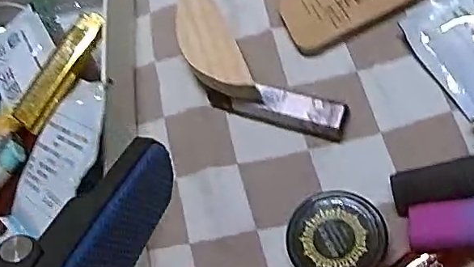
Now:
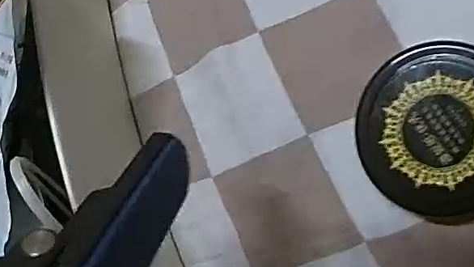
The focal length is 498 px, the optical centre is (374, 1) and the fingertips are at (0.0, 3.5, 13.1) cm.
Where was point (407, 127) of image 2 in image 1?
[316, 233]
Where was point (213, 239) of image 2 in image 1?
out of view
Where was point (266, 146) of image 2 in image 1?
[229, 231]
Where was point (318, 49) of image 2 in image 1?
[272, 181]
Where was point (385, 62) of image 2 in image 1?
[310, 196]
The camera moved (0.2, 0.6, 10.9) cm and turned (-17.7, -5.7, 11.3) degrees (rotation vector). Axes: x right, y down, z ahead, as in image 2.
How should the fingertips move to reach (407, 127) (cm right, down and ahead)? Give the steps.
In image 1: (316, 233)
Lens distortion: too large to triangulate
Depth by eye ≈ 13.0 cm
Right of the camera = (x - centre x) × depth / focal length = (407 - 374) × 13.0 / 498 = 0.9 cm
Down from the camera = (y - centre y) × depth / focal length = (127 - 1) × 13.0 / 498 = 3.3 cm
Offset = (right, down, depth) - fingertips = (0.9, 3.3, 13.0) - (0.0, 3.5, 13.1) = (0.9, -0.2, -0.1) cm
Between the fingers? yes
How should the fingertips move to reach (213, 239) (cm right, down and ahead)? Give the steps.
In image 1: out of view, so can't triangulate
Depth by eye ≈ 14.9 cm
Right of the camera ≈ -5.5 cm
Down from the camera ≈ 8.1 cm
Offset = (right, down, depth) - fingertips = (-5.5, 8.1, 14.9) - (0.0, 3.5, 13.1) = (-5.5, 4.6, 1.8) cm
Between the fingers? no
